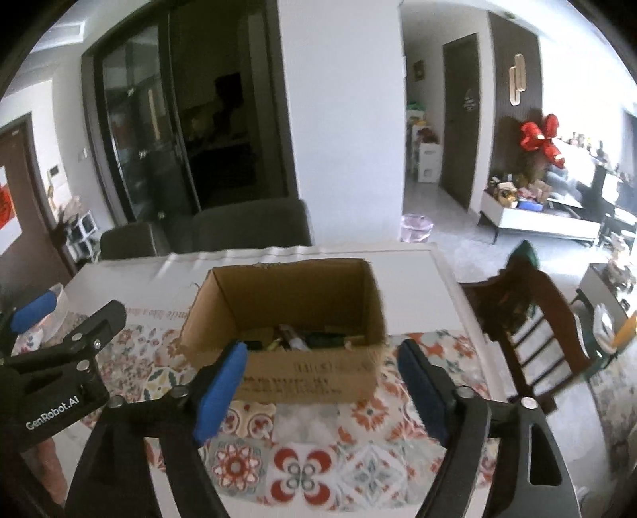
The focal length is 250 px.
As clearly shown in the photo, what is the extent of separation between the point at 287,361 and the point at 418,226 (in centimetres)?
167.2

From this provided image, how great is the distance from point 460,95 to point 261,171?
2.533m

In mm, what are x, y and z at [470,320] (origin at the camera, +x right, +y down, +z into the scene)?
(287, 89, 408)

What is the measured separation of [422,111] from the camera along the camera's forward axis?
9.842 feet

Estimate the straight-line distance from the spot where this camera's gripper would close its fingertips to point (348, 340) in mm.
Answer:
238

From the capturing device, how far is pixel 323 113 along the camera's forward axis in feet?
3.427

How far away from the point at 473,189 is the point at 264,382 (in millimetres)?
2774

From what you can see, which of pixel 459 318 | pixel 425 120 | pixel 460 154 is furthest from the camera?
pixel 425 120

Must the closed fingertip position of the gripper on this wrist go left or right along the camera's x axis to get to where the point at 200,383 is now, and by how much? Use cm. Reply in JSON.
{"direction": "left", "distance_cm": 4.9}

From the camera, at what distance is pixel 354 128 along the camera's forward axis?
1.090 m

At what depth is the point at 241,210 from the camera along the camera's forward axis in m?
0.666

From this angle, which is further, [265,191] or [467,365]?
[265,191]

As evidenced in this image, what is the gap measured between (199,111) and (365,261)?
1722 millimetres

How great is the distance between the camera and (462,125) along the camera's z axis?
215.3 cm

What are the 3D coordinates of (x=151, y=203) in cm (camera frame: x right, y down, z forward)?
(-130.9, -53.9, 148.7)

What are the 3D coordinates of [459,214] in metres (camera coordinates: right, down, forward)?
(1.532, -0.674, 2.387)

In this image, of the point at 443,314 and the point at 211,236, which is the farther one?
the point at 211,236

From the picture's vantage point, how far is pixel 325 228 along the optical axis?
4.819 feet

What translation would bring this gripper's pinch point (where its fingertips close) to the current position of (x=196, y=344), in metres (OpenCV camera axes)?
(-0.157, 0.051, 0.138)

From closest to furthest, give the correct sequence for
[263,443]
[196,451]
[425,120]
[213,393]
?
[196,451] → [213,393] → [263,443] → [425,120]

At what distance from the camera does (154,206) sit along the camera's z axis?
1.505 meters

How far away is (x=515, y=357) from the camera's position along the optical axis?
42.0 cm

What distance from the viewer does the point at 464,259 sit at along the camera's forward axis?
68.59 inches

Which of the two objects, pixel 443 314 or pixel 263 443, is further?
pixel 443 314

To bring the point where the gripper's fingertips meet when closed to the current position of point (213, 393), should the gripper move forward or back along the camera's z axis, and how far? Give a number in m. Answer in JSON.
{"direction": "back", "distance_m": 0.049}

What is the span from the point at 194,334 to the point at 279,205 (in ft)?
1.562

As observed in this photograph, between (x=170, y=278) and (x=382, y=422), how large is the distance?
62.5 cm
